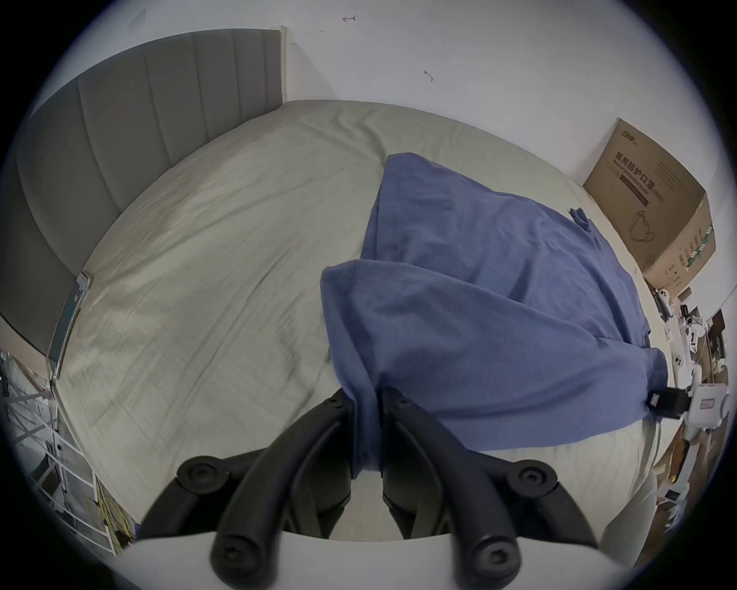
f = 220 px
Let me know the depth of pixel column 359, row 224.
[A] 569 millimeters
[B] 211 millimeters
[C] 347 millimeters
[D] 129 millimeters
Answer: B
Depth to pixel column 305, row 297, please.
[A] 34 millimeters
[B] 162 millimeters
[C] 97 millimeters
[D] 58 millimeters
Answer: B
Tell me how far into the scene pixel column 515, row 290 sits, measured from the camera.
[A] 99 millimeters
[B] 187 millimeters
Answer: B
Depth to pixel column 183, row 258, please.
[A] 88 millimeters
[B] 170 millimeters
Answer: B
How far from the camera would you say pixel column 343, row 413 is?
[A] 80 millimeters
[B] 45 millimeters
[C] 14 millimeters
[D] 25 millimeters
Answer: A
